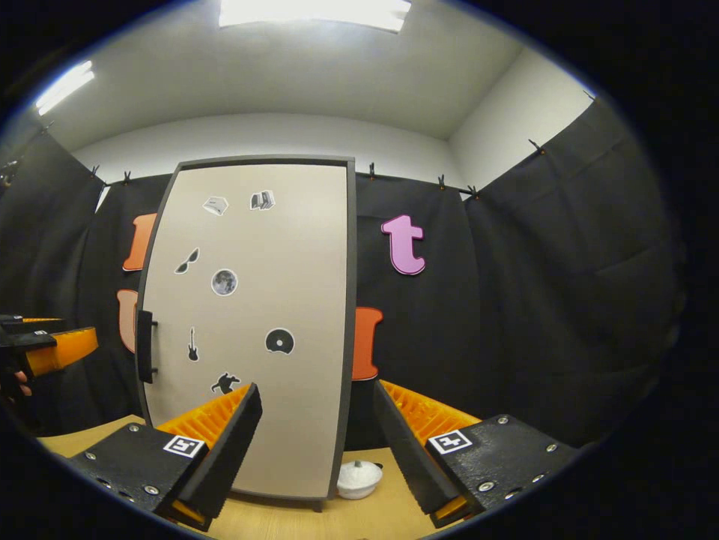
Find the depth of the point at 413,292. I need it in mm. About 1027 mm.
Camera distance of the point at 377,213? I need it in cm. It's roughly 112.7 cm from the lens.
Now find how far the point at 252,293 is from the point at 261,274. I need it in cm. It comes to 4.1 cm.
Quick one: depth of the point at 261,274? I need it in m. I'd say 0.380 m.
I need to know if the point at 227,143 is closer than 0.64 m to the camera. no
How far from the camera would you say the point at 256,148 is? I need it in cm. Depth: 145.2 cm.
